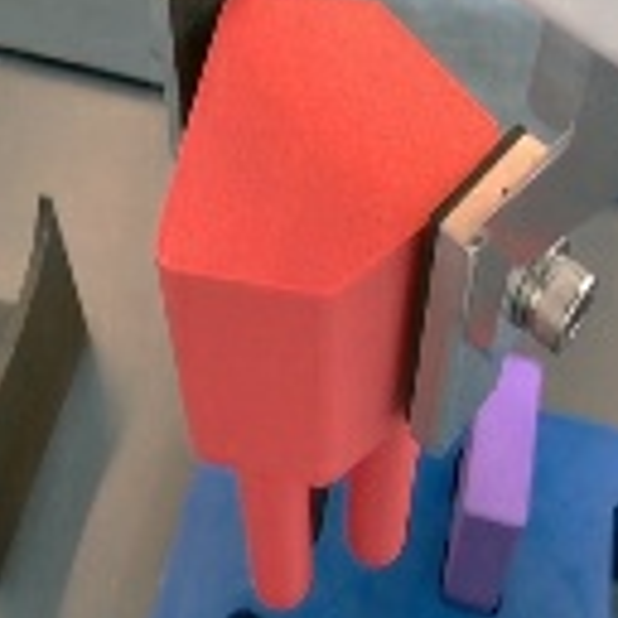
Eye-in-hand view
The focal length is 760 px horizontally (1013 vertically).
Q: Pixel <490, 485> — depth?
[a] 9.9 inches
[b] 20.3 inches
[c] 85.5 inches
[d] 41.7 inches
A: a
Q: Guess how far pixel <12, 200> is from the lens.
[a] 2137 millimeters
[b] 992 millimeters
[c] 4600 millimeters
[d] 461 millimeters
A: d
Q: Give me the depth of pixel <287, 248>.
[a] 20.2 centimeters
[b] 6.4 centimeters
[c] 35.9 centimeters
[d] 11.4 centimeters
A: d
